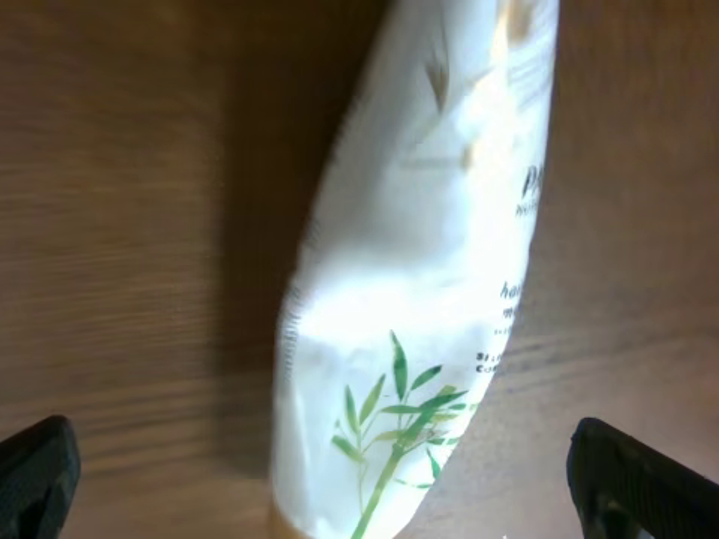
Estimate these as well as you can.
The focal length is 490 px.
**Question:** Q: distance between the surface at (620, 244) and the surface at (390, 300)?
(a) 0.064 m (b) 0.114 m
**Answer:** b

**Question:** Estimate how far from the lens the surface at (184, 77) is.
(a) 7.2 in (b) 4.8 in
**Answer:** b

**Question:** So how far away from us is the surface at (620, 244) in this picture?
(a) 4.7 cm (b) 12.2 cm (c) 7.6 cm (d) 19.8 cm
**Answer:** d

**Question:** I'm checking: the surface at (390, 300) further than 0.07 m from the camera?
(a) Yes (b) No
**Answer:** a

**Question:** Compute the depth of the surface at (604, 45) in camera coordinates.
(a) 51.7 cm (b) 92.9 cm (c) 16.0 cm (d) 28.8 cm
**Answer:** c

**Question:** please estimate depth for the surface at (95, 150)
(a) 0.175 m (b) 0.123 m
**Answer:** b

